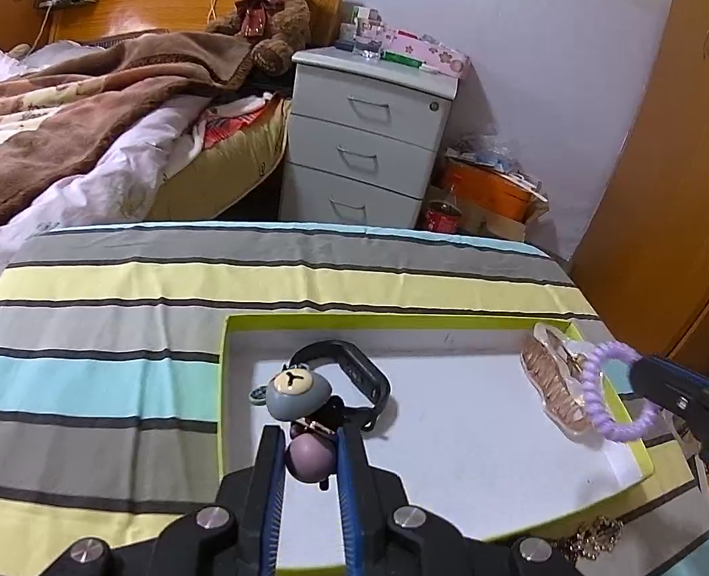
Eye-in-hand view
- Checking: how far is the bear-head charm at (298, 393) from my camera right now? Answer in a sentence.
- It's roughly 12.0 cm from the lens.
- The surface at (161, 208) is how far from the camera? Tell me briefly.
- Looks like 69.9 cm.
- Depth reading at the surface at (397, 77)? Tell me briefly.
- Depth: 89.6 cm.
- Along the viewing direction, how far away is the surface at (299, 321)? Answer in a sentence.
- I'd say 25.8 cm.
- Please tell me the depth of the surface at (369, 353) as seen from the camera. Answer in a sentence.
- I'd say 28.1 cm.
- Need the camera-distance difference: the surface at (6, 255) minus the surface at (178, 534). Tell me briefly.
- About 30.3 cm.
